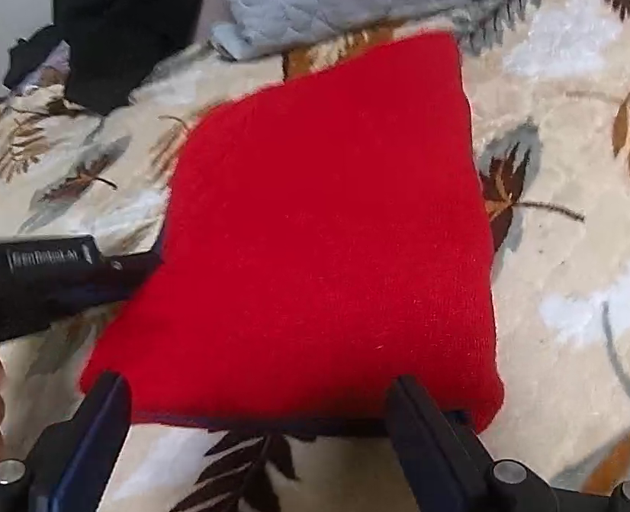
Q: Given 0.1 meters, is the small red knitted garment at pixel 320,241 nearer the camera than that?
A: no
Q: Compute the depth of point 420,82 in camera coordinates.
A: roughly 0.275 meters
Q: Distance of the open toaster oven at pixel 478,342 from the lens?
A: not in frame
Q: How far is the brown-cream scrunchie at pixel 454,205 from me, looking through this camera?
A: brown-cream scrunchie not visible
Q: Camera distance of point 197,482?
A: roughly 0.203 meters
